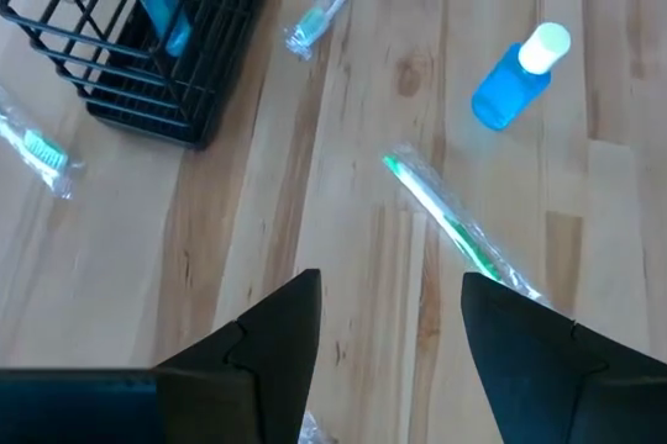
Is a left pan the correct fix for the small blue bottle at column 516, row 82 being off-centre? No
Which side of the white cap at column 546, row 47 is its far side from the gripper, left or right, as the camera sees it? Right
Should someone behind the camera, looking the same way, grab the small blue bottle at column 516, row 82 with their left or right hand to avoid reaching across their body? Right
